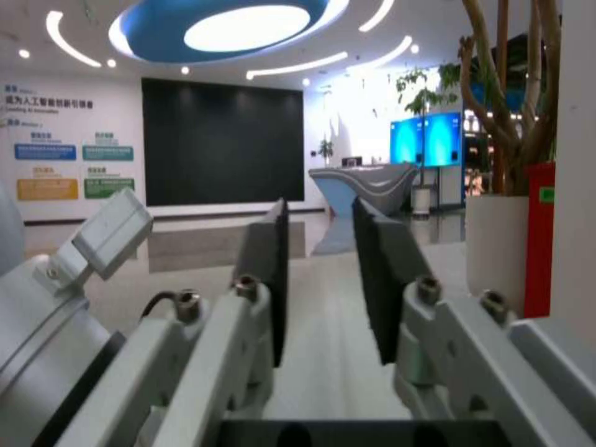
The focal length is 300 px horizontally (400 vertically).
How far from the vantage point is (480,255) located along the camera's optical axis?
1.478 meters

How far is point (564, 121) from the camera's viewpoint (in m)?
0.926

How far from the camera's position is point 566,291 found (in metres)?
0.948

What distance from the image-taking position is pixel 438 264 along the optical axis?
2.495 m

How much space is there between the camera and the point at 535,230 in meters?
1.173

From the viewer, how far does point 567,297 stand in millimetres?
949

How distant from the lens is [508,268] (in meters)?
1.388

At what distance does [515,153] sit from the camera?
1398 millimetres

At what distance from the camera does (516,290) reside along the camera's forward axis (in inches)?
53.87

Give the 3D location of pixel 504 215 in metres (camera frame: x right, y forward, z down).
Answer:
(0.936, 1.364, -0.027)
